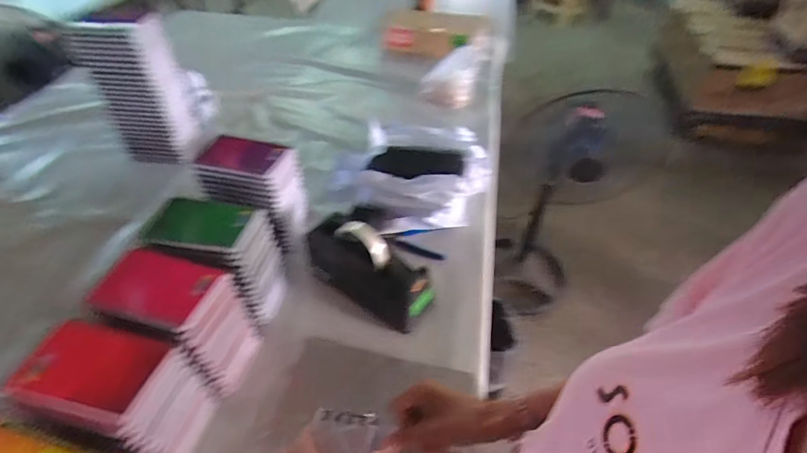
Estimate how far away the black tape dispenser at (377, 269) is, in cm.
64.9
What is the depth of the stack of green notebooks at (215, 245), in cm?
62.4
